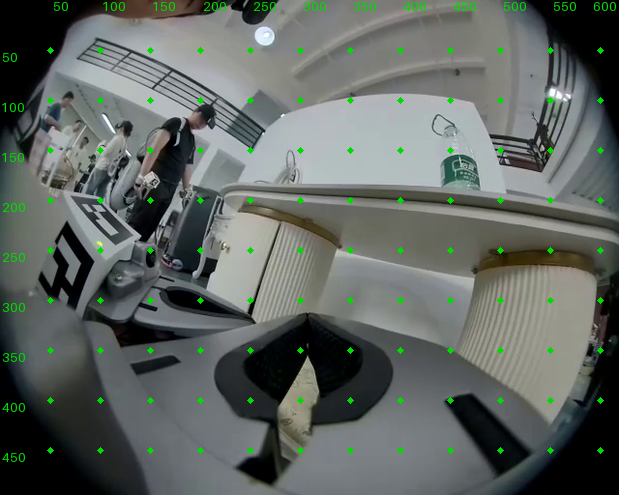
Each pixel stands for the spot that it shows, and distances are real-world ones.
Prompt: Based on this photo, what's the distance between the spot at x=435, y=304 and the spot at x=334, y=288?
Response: 47.3 centimetres.

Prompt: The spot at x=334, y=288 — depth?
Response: 74.4 centimetres.

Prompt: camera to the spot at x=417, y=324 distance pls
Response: 47.4 centimetres.

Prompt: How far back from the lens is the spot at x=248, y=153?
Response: 281.5 centimetres.

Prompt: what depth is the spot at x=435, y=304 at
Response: 45.4 centimetres.

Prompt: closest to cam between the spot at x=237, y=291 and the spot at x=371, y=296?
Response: The spot at x=237, y=291.

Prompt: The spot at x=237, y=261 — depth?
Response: 35.5 centimetres.

